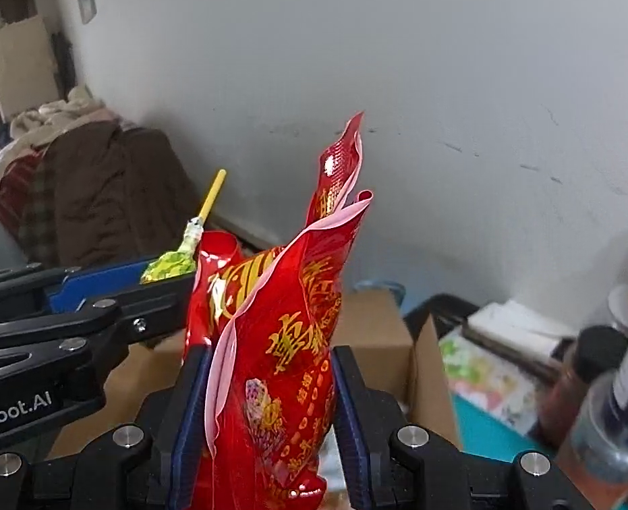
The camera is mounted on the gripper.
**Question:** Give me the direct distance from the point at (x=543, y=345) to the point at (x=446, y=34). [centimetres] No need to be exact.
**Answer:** 35 centimetres

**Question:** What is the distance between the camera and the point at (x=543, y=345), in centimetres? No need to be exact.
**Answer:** 39 centimetres

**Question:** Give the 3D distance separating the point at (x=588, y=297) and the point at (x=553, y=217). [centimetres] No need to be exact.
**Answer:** 10 centimetres

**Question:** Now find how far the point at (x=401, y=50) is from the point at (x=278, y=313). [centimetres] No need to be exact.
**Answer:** 46 centimetres

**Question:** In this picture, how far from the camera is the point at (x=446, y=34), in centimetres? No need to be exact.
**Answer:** 40 centimetres

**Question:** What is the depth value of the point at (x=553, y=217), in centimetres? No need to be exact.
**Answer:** 39 centimetres

